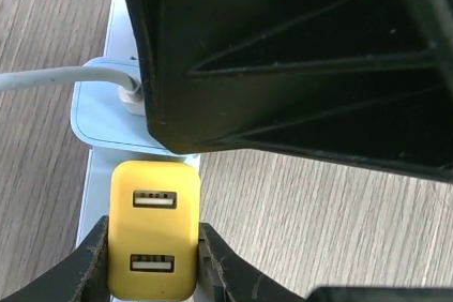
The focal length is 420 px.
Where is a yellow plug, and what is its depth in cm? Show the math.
Pixel: (155, 194)
Opposite edges: (150, 300), (156, 162)
Size in the image = sqrt((156 - 150)**2 + (300 - 162)**2) = 138 px
Real size ~ 3.9 cm
Depth = focal length * real size / size in the image = 420 * 3.9 / 138 = 11.9 cm
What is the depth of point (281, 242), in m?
0.20
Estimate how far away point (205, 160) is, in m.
0.20
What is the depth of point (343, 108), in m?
0.07
